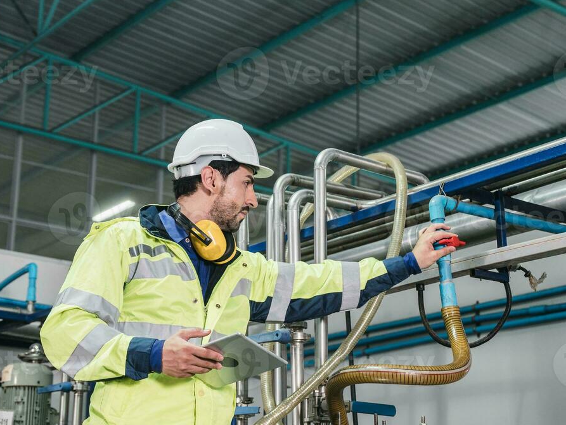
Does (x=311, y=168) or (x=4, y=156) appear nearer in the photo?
(x=4, y=156)

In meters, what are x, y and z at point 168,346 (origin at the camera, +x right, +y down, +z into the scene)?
(-0.29, 0.34, 2.08)

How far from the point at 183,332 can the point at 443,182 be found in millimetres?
1926

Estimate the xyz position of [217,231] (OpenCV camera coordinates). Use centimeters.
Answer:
(-20, 6, 248)

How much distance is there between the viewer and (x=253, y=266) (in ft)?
8.70

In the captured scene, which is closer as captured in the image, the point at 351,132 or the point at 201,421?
the point at 201,421

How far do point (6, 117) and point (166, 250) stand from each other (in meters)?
8.91

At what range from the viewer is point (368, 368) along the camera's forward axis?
3.20 meters

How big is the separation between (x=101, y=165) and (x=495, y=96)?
16.9 feet

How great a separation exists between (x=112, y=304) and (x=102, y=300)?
0.04m

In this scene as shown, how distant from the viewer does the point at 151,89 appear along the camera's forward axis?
10738 millimetres

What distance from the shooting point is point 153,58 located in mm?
10089

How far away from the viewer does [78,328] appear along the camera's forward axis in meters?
2.20

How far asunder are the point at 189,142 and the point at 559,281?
12.9ft

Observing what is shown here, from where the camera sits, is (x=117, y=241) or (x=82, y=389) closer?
(x=117, y=241)

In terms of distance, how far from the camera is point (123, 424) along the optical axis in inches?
87.6

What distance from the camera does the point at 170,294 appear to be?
2398 millimetres

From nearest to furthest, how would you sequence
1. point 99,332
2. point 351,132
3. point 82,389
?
point 99,332, point 82,389, point 351,132

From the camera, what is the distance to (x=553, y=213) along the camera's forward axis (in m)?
3.91

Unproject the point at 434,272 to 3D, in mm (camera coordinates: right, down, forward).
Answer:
(681, 270, 3679)

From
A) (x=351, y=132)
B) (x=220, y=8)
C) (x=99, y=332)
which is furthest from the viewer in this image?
(x=351, y=132)

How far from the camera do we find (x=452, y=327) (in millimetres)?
3134

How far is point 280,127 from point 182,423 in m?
9.34
